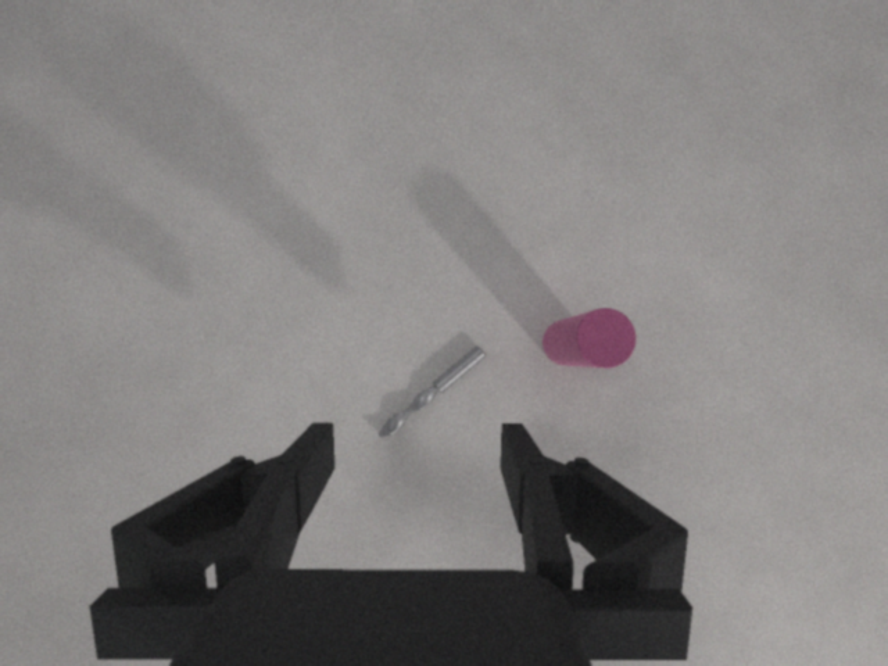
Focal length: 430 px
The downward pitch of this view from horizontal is 86°.
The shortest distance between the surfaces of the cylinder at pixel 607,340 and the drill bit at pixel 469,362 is 34 millimetres.
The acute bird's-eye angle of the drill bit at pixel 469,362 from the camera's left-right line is 40°.
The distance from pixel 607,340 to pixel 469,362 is 77 millimetres.
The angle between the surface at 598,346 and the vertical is 90°.
